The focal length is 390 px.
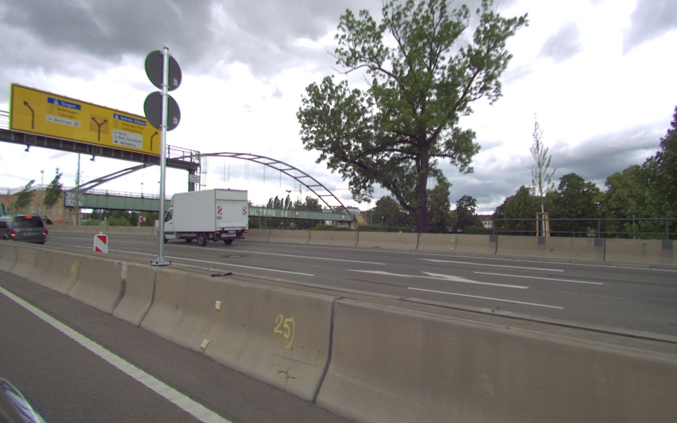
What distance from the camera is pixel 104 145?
2512cm

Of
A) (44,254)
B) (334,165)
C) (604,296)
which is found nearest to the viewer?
(604,296)

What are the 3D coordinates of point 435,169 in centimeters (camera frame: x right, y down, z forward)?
(638, -266, 2567)

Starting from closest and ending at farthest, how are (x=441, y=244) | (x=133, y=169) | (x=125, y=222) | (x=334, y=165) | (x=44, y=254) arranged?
(x=44, y=254)
(x=441, y=244)
(x=334, y=165)
(x=125, y=222)
(x=133, y=169)

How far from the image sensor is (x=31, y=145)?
75.1ft

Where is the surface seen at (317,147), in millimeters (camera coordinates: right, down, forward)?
(-1328, -4052, 25640)

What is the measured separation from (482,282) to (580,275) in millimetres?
2755

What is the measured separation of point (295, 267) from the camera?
12.0 metres

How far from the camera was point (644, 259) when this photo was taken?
11.9 metres

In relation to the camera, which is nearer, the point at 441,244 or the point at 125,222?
the point at 441,244

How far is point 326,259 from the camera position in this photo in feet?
46.1

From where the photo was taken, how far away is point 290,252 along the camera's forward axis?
1749cm

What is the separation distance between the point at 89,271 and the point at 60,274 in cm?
179

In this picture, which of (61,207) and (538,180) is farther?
(61,207)

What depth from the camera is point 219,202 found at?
810 inches

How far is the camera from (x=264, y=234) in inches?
969

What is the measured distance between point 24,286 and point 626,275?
14.4 metres

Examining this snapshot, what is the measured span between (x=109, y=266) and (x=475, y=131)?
24.3m

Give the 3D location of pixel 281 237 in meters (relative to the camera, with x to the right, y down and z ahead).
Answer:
(-3.41, 1.51, 23.58)

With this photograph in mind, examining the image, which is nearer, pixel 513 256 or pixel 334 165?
pixel 513 256

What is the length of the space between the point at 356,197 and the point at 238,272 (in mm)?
22305

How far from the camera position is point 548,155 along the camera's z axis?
20003 mm

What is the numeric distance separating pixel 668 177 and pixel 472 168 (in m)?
11.3
